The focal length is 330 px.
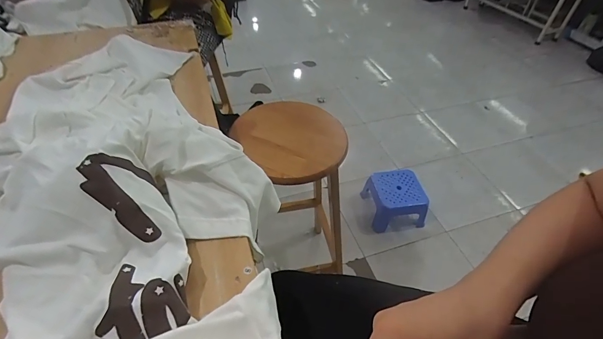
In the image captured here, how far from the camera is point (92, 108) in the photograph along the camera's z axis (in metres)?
0.626

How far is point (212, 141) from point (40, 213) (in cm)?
24.0

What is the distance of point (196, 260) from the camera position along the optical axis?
1.448 feet

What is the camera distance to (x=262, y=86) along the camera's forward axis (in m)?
2.126

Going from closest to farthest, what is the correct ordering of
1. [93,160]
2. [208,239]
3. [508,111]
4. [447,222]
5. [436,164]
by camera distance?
[93,160] → [208,239] → [447,222] → [436,164] → [508,111]

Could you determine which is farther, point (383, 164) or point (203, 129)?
point (383, 164)

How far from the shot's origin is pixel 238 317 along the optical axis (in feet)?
1.226

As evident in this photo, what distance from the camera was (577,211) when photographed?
0.290 m

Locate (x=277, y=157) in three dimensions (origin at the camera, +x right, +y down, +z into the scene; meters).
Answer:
(-0.053, -0.028, 0.728)

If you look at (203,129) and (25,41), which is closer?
(203,129)

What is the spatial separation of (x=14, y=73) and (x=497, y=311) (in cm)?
98.9

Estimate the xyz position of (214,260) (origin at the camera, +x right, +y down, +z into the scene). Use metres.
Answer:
(-0.118, 0.124, 0.446)

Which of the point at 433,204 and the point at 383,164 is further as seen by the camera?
the point at 383,164

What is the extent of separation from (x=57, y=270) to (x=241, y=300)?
0.733 feet

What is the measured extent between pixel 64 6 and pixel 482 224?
5.729 ft

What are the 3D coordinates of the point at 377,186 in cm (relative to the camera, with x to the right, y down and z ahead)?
(32.8, 7.6, 141.4)

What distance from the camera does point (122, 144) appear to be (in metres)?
0.437

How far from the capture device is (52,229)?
15.64 inches

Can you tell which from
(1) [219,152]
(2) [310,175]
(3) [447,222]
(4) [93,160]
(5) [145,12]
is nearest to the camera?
(4) [93,160]

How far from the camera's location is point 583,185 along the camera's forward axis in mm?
322

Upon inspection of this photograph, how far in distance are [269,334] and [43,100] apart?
621mm

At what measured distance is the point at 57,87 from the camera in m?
0.671

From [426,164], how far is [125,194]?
1.502 m
